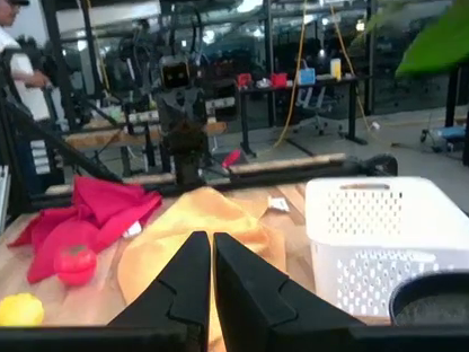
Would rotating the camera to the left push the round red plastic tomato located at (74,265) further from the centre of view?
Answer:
no
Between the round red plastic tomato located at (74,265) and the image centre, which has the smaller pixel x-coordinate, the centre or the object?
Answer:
the object
